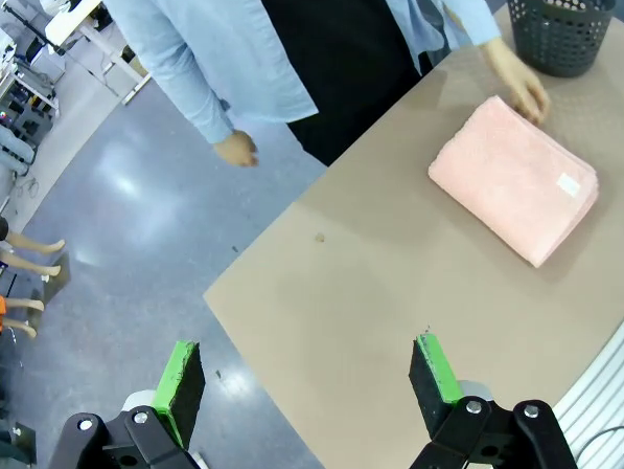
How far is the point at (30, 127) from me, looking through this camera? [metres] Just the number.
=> 3.09
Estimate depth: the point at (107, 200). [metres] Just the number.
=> 2.36
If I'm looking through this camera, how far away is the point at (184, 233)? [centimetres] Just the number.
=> 198
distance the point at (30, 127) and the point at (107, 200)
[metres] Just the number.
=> 1.91
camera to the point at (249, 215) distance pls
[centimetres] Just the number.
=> 187
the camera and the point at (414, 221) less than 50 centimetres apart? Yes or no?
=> No.
